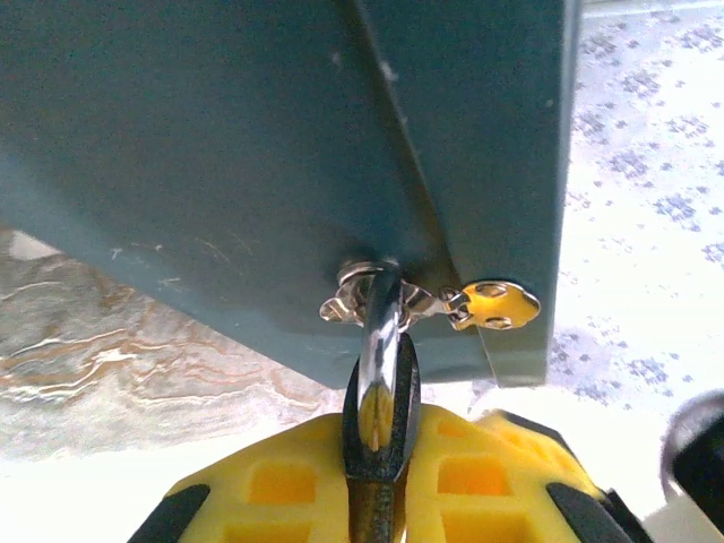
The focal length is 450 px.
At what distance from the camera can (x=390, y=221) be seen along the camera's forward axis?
0.076 meters

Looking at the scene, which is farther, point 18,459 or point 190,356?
point 190,356

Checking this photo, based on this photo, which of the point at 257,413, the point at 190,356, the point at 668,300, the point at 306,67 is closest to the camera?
the point at 306,67

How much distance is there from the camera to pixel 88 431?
11.8cm

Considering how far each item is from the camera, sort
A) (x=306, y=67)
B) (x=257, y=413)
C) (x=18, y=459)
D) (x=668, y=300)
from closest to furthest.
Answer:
(x=306, y=67) < (x=18, y=459) < (x=257, y=413) < (x=668, y=300)

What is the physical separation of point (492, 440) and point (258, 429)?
13.5 centimetres

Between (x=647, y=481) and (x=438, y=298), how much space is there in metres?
0.706

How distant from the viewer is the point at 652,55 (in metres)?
0.629

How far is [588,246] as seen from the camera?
65.8cm

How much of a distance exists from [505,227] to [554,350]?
2.186ft

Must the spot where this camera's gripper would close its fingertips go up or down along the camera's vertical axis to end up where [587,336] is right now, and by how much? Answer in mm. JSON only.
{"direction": "down", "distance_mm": 61}

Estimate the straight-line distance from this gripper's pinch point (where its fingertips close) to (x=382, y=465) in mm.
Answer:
24

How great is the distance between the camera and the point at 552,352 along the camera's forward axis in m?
0.674

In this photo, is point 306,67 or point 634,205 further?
point 634,205

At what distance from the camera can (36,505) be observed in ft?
0.356

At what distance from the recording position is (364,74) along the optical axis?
5.3 cm

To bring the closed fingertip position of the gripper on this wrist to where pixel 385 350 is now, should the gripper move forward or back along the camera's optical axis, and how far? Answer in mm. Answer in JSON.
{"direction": "back", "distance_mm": 19}

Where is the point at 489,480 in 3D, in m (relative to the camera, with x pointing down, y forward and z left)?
(0.033, 0.070, -0.019)

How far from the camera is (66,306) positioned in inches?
4.24

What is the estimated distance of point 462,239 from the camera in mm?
77

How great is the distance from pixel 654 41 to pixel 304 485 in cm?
79.1

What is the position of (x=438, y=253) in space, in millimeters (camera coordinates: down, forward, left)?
(-3, 82, -13)

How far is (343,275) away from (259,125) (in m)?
0.037

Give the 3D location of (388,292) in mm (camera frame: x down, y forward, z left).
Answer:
(4, 81, -4)

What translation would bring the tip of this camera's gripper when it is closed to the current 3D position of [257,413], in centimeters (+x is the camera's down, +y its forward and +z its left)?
(2.4, 9.2, 4.7)
